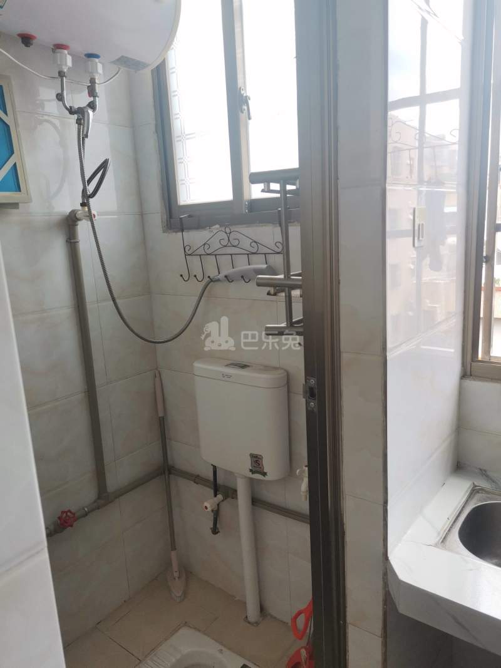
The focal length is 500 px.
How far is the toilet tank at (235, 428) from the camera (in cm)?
170.1
